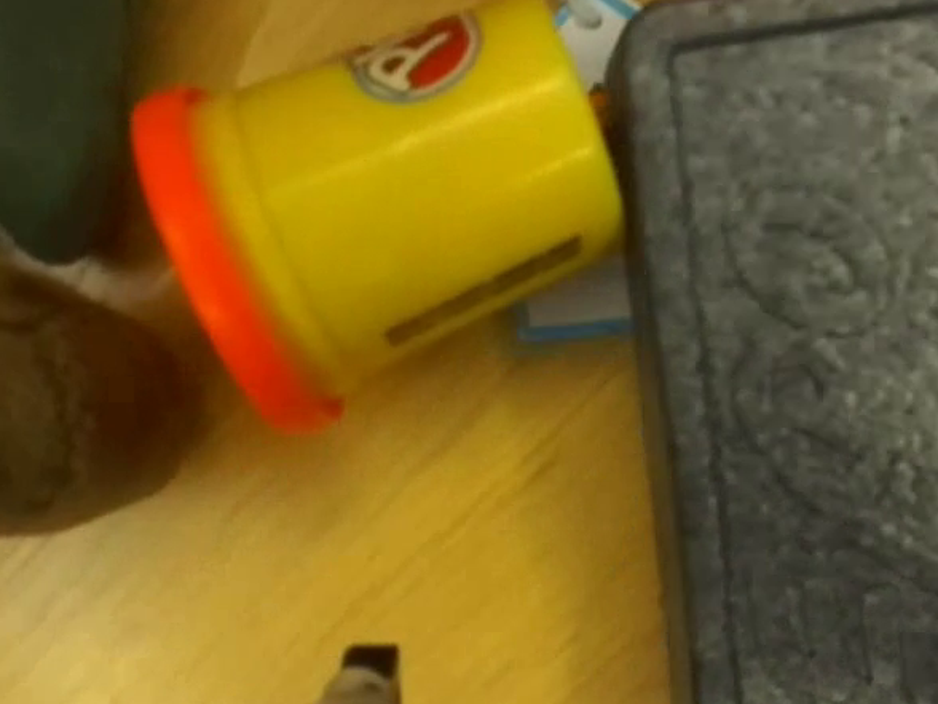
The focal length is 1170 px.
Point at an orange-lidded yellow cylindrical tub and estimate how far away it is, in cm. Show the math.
Pixel: (437, 190)
Opposite edges: (177, 275), (610, 160)
Size in pixels = sqrt((610 - 177)^2 + (275 - 160)^2) = 448 px
Actual size ≈ 5.5 cm
Distance = focal length * actual size / size in pixels = 1170 * 5.5 / 448 = 14.4 cm
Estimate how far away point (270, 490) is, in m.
0.20
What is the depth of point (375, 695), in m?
0.14
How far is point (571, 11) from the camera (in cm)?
17.5
